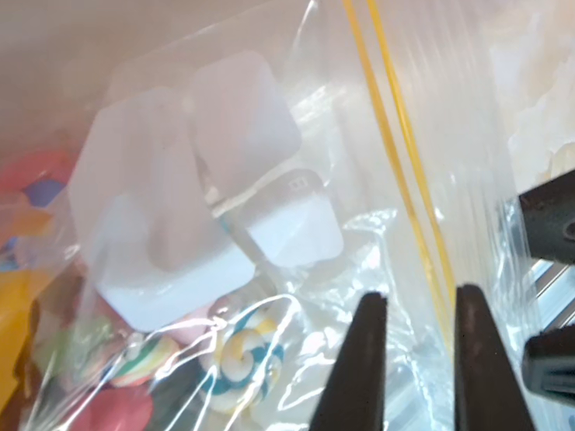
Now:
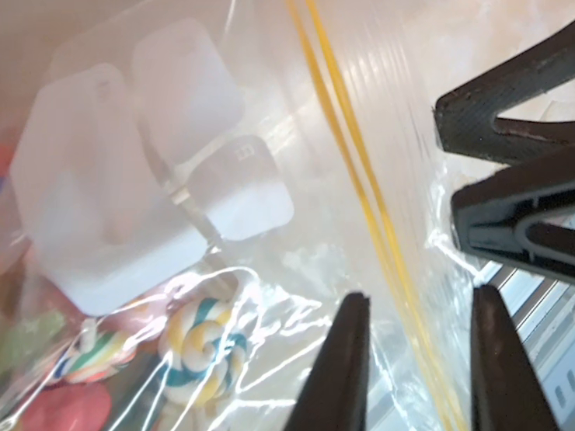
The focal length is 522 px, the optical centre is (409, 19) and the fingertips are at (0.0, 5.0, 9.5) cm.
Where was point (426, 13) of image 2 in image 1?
[475, 24]
